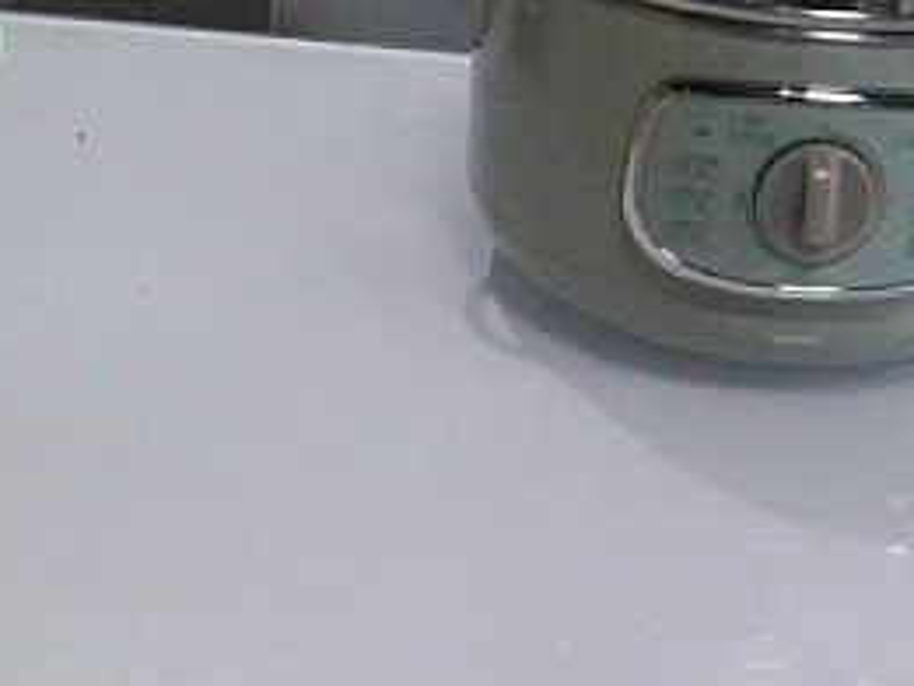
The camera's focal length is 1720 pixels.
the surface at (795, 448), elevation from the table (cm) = 0
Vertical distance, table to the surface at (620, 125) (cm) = 10
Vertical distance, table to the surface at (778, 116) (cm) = 11
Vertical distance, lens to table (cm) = 33
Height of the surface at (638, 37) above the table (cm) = 13
